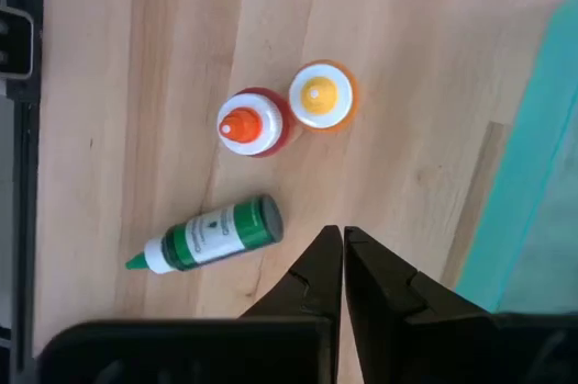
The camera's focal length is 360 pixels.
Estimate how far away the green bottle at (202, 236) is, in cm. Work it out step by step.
Real size ≈ 3.5 cm
Opposite edges: (195, 216), (211, 263)
Apparent size = √((211 - 195)² + (263 - 216)²) = 50 px
Depth = focal length × real size / apparent size = 360 × 3.5 / 50 = 25.2 cm
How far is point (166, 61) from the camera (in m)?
0.25
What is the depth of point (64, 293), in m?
0.30
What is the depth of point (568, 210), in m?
0.24
